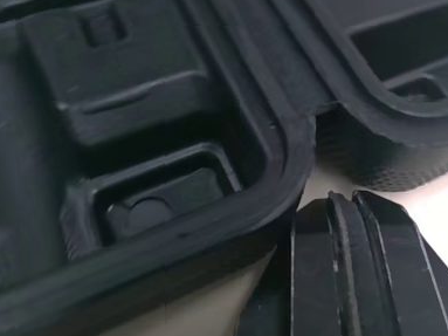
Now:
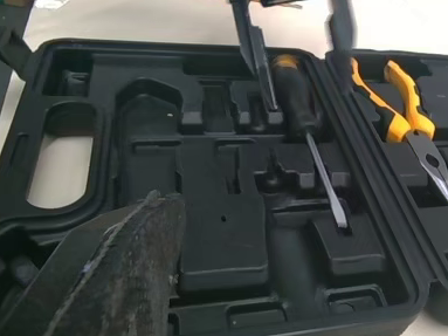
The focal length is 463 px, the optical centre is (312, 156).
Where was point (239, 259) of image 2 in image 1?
out of view
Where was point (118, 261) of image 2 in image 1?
on the gripper
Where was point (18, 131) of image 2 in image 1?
out of view
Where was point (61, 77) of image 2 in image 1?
out of view
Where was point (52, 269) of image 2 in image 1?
on the gripper
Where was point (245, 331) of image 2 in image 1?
out of view
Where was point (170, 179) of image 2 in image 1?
out of view
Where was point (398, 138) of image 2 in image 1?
out of view
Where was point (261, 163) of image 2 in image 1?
out of view
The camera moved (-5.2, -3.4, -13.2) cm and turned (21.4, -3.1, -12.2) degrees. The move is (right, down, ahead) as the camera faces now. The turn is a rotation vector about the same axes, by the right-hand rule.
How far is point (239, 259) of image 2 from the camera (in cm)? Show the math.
Same point in image 1: out of view, so can't triangulate
Estimated depth ~ 21.5 cm
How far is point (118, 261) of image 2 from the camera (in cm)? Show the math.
Same point in image 1: it moves with the camera, so can't triangulate
Estimated depth ~ 6.7 cm
